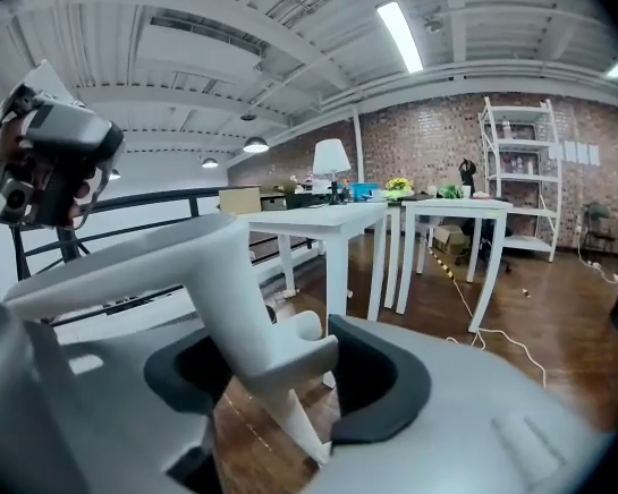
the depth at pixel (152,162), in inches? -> About 141.8 in.
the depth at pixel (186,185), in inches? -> About 175.3 in.
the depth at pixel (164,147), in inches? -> About 144.1 in.
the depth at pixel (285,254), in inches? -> About 55.1 in.
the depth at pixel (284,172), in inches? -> About 174.7 in.
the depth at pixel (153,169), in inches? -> About 144.6 in.
